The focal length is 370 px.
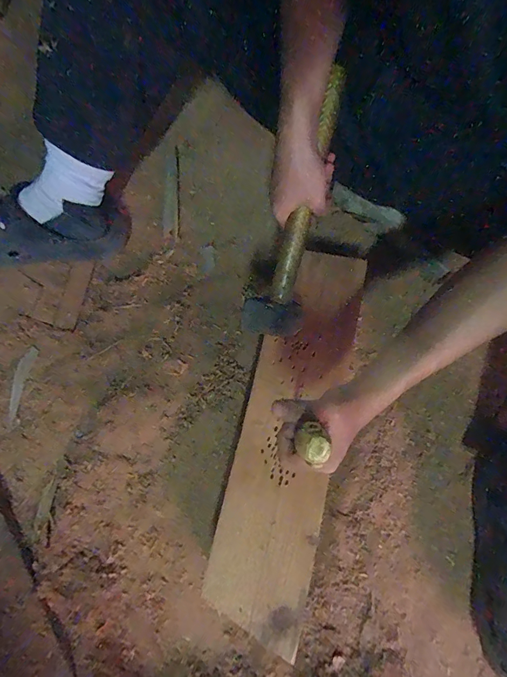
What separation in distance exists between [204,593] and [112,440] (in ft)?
0.759

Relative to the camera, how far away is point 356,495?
511 mm

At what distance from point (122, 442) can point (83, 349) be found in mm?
163

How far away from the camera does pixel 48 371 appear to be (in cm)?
57.3

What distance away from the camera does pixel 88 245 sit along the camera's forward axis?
0.597m

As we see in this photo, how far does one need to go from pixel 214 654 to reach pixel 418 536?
12.77 inches

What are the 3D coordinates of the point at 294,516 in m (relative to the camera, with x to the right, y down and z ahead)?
(0.051, 0.218, 0.455)

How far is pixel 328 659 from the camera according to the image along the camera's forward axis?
1.599ft

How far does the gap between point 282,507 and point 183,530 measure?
0.170 m

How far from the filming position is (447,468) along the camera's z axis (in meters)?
0.530

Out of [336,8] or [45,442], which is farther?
[45,442]

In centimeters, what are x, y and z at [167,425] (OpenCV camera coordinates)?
(-12.6, 12.8, 54.4)

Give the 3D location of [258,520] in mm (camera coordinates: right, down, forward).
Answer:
(6, 226, 459)

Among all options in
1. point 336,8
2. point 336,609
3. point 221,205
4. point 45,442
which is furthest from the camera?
point 221,205

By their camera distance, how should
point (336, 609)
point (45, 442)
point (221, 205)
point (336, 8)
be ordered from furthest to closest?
1. point (221, 205)
2. point (45, 442)
3. point (336, 609)
4. point (336, 8)

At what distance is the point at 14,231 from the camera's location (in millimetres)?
551

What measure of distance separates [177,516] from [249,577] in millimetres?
143

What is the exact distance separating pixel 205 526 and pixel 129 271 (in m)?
0.417

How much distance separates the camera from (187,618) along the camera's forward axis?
0.523 meters

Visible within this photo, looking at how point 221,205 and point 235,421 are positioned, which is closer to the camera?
point 235,421

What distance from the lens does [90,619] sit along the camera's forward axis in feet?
1.653

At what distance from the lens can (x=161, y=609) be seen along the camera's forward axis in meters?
0.525
